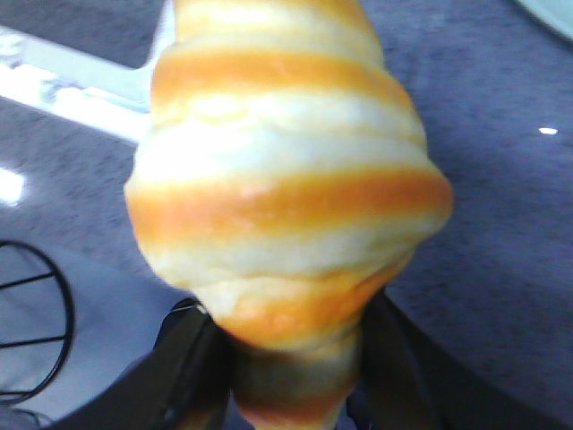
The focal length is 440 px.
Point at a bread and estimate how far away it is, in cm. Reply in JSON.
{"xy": [285, 188], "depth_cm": 7.9}
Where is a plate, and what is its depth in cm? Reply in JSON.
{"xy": [553, 15], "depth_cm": 21.5}
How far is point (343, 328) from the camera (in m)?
0.094
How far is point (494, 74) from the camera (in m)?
0.241
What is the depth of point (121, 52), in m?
0.288
